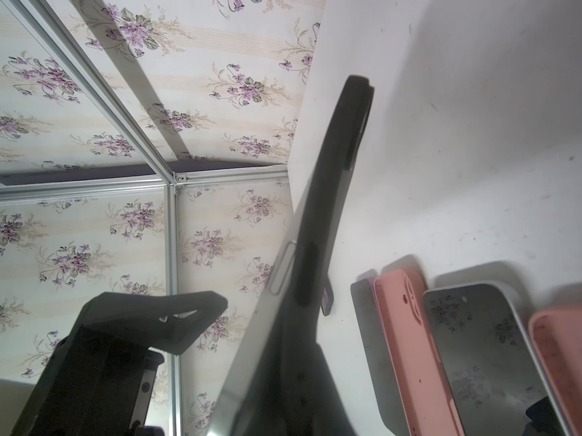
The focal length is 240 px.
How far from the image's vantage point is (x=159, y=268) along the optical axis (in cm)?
75.5

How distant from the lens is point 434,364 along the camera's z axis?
0.610ft

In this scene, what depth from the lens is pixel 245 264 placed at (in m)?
0.793

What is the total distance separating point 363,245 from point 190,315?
0.202m

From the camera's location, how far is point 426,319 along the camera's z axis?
19.1cm

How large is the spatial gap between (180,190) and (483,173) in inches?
32.63

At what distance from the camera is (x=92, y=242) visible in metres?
0.745

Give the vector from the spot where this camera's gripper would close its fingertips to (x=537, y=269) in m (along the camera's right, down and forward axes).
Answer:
(0.114, -0.028, 0.018)

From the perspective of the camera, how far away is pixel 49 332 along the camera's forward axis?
26.74 inches

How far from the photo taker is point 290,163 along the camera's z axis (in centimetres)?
75.5

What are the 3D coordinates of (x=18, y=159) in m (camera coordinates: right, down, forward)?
(-0.764, -0.153, 0.695)

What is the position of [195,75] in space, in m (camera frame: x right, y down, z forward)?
(-0.195, -0.273, 0.505)

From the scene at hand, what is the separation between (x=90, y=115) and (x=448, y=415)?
805 mm

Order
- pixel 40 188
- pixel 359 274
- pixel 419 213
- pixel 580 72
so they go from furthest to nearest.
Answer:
pixel 40 188 → pixel 359 274 → pixel 419 213 → pixel 580 72

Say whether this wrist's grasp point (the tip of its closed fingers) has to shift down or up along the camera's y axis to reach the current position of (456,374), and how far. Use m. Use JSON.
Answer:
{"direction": "down", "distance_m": 0.048}

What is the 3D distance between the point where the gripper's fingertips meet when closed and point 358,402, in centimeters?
35.8

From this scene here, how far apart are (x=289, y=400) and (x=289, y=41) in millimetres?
498

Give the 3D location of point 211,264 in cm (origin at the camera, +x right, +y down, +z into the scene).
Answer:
(-25.1, 13.7, 77.9)

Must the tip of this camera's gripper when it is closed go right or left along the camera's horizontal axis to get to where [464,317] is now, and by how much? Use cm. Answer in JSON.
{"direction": "right", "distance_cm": 10.6}

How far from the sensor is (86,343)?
149 mm

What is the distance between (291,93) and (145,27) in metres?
0.281

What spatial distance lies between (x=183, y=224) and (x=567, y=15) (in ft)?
2.754

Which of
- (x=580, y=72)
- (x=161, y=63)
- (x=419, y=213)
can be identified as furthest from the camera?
(x=161, y=63)

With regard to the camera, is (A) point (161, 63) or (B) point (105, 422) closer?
(B) point (105, 422)

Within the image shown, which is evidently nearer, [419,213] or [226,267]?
[419,213]

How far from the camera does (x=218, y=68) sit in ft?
1.608

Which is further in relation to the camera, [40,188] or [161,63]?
[40,188]
